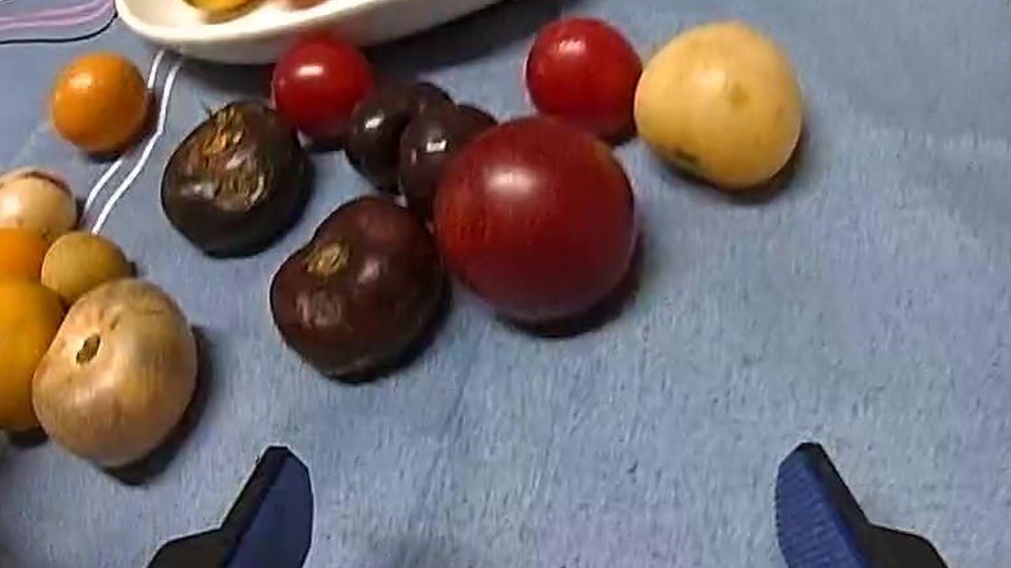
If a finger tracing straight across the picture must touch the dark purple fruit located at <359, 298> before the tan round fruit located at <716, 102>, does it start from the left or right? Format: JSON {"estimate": "left"}
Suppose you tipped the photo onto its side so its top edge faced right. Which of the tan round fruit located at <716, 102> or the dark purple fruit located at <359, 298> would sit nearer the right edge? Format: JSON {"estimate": "the tan round fruit"}
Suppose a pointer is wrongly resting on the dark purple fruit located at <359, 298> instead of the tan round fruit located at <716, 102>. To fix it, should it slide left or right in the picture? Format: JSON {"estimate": "right"}
